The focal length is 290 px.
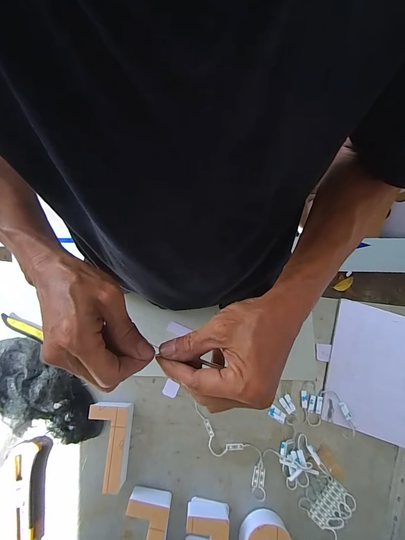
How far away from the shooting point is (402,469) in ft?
1.46

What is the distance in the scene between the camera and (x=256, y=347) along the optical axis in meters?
0.23

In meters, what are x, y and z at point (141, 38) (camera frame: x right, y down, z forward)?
(-0.031, -0.117, 0.148)

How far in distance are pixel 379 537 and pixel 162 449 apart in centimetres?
33.4

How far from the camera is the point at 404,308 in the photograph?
1.705ft

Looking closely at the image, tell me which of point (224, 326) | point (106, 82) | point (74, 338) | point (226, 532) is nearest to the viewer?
point (106, 82)

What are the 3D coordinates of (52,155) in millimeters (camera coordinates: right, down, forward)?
(-110, -84, 217)

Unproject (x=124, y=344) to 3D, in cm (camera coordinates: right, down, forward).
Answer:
(-6.6, 6.3, 24.9)

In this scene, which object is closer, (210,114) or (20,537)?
(210,114)

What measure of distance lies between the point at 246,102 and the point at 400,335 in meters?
0.48

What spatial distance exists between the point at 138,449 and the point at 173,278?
0.30m

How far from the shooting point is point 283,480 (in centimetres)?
43.9

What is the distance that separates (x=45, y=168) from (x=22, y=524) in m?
0.48

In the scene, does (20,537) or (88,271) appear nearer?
(88,271)

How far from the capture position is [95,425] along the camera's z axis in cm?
45.0

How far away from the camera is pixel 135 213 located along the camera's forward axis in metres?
0.26

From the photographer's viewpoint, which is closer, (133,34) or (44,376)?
(133,34)

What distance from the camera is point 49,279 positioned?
0.25 m

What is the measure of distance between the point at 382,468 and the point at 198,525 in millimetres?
289

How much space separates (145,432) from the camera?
45.8 cm

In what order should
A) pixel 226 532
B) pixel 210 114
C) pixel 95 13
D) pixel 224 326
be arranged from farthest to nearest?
pixel 226 532 > pixel 224 326 > pixel 210 114 > pixel 95 13

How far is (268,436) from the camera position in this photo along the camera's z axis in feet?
1.50

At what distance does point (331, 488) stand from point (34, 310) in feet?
4.13
